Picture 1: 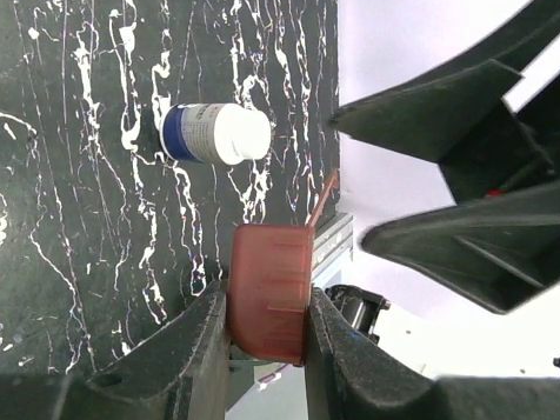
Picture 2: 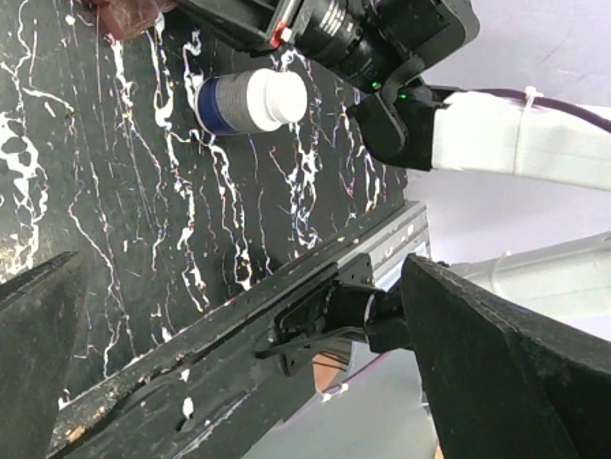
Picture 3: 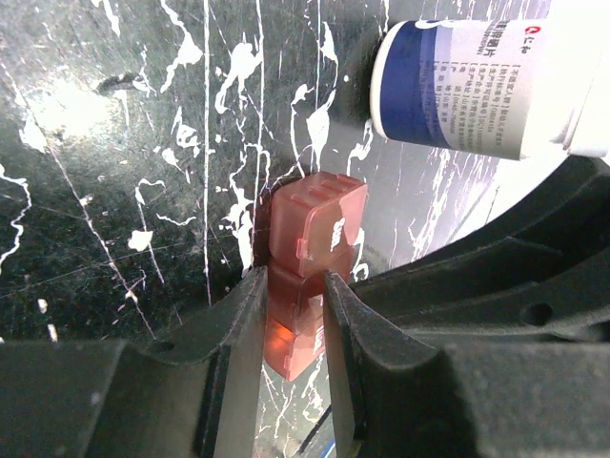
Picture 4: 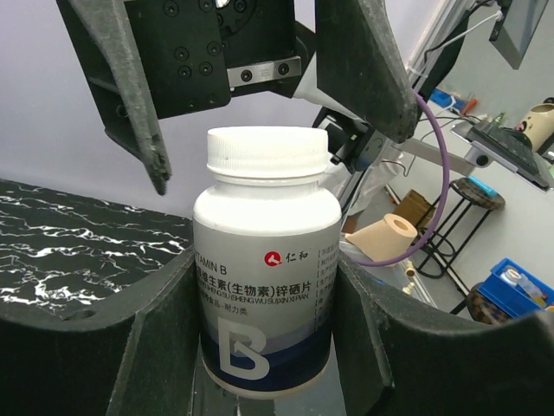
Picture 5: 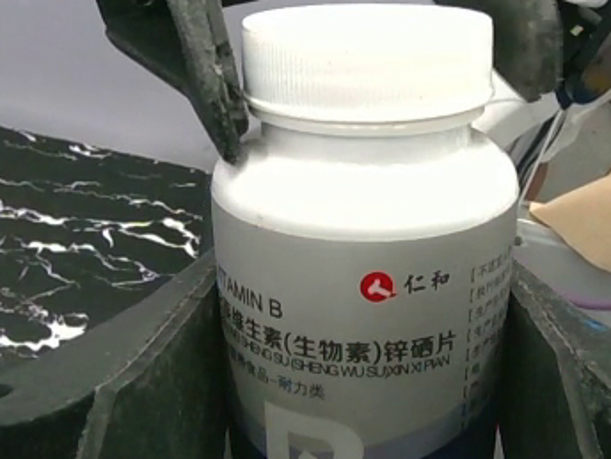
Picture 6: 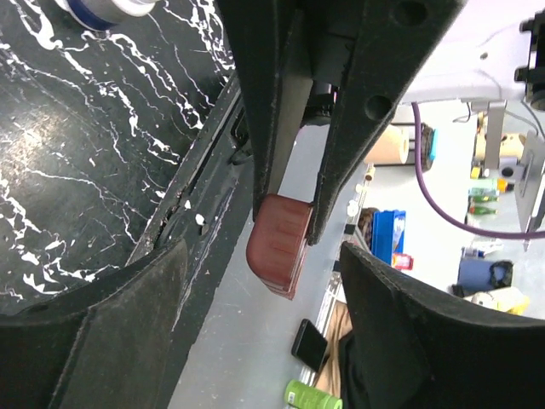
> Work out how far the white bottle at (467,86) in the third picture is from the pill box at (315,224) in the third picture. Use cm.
Looks like 7.3 centimetres.
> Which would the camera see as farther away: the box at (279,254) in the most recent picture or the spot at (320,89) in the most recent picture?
That's the spot at (320,89) in the most recent picture.
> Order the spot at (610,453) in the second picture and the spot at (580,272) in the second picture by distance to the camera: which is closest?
Pretty sure it's the spot at (610,453) in the second picture.
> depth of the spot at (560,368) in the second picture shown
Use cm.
Looks like 8.1 centimetres.
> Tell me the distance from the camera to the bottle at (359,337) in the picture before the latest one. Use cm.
I'd estimate 10.0 centimetres.
